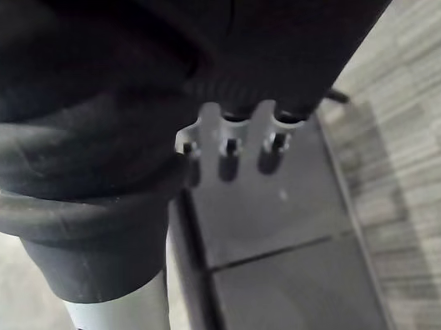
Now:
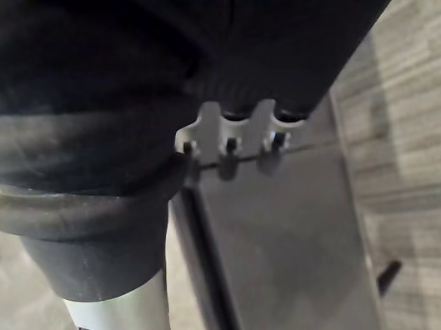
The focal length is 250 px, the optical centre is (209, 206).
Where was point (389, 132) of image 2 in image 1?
[408, 216]
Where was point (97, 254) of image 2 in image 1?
on the gripper
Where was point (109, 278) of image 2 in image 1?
on the gripper
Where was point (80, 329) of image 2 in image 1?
on the gripper
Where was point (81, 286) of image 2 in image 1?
on the gripper
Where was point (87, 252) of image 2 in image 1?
on the gripper
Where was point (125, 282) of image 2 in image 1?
on the gripper
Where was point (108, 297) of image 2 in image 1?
on the gripper
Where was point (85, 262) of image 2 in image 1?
on the gripper
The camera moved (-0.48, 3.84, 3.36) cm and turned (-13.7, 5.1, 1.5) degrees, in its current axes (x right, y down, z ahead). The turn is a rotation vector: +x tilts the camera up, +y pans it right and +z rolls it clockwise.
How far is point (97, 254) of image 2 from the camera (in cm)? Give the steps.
Match in image 1: it moves with the camera, so can't triangulate
Estimated depth ≈ 6.3 cm
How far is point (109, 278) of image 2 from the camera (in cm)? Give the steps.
Match in image 1: it moves with the camera, so can't triangulate
Estimated depth ≈ 6.7 cm
